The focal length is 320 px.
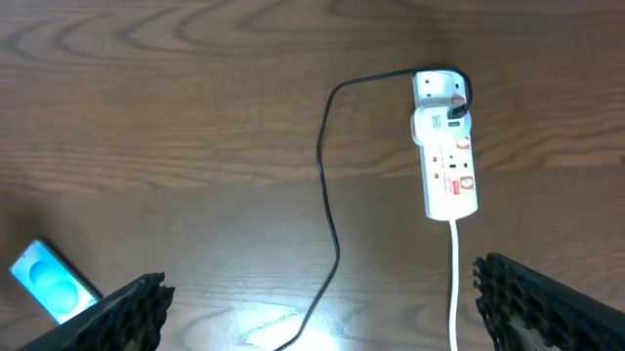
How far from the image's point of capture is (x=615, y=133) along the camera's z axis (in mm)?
433

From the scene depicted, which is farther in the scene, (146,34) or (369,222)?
(146,34)

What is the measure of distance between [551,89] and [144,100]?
600mm

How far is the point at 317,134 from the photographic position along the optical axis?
465 mm

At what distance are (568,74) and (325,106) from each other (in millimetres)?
347

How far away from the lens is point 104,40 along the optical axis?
50.0 cm

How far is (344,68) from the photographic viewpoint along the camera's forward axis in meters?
0.468

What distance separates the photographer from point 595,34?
0.444 meters

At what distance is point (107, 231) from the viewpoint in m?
0.480

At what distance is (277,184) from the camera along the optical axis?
1.523 feet

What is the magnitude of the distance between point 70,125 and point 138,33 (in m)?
0.180

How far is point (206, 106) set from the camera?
0.480 metres

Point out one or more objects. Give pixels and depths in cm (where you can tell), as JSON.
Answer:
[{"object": "socket", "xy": [449, 155], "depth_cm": 42.3}, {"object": "white cord", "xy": [456, 283]}]

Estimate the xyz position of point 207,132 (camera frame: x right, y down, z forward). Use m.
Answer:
(-0.154, -0.063, 0.477)

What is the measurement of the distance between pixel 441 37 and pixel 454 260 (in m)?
0.320

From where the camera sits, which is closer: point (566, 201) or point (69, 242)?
point (566, 201)

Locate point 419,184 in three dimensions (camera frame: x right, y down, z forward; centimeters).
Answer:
(15.5, 1.6, 44.9)
